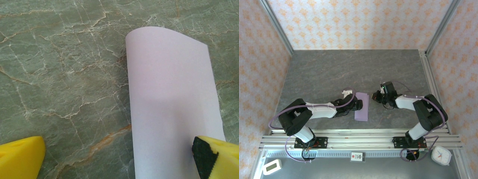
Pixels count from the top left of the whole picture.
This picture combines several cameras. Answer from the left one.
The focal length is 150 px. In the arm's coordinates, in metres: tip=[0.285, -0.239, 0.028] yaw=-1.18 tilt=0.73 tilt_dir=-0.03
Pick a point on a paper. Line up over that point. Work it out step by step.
Paper: at (172, 104)
Going straight down, the gripper lands at: (112, 140)
Gap right in the picture ≈ 0.032 m
Gap up in the picture ≈ 0.025 m
Picture right, in the arm's axes = (cos(yaw), sin(yaw)) = (cos(-1.18), sin(-1.18)) = (0.381, -0.925)
Picture up, in the arm's axes = (-sin(yaw), cos(yaw)) = (0.925, 0.381)
Move = gap right · picture right + gap up · picture up = 0.032 · (0.381, -0.925) + 0.025 · (0.925, 0.381) = (0.035, -0.020) m
New position = tip + move = (0.285, -0.239) + (0.035, -0.020) = (0.320, -0.259) m
Distance to move = √(0.035² + (-0.020)²) = 0.040 m
Lined up before the move (within 0.02 m)? 0.040 ≥ 0.02, so no
